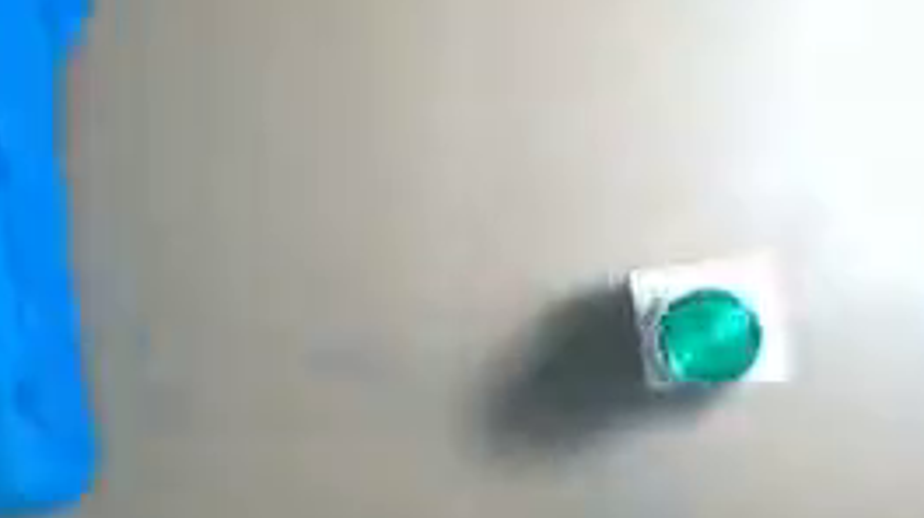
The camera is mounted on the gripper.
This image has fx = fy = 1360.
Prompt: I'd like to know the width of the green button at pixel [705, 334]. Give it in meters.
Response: 0.024m

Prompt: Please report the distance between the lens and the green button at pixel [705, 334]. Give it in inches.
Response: 12.1in

